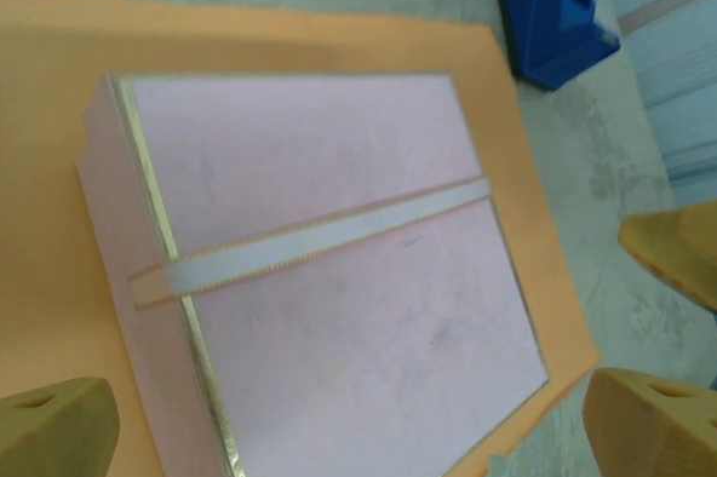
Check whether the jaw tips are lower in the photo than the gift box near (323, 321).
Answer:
yes
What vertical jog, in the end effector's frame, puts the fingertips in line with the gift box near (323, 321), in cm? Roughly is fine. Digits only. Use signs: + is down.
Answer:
+2
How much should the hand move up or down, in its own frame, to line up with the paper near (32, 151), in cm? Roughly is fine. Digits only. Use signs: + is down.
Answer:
-2
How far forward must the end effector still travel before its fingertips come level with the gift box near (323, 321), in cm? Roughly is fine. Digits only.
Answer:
5
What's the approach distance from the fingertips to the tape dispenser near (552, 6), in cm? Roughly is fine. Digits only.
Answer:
34
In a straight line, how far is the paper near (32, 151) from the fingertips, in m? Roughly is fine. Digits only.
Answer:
0.15
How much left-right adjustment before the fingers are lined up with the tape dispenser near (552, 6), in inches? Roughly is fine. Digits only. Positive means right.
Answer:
+6
